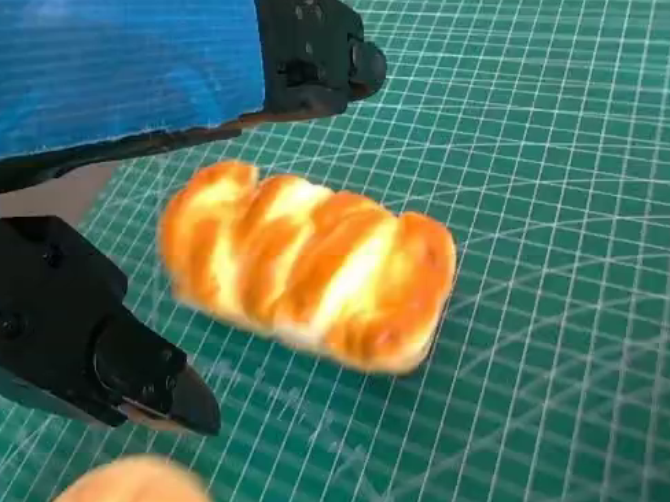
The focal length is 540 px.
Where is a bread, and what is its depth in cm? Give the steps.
Pixel: (306, 265)
Endpoints: (160, 219), (443, 309)
Apparent size = sqrt((443 - 160)^2 + (309 - 219)^2) = 297 px
Real size: about 11.0 cm
Distance from the camera = focal length * real size / apparent size = 540 * 11.0 / 297 = 20.0 cm
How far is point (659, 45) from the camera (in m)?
0.233
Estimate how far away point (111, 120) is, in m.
0.066
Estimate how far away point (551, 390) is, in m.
0.175
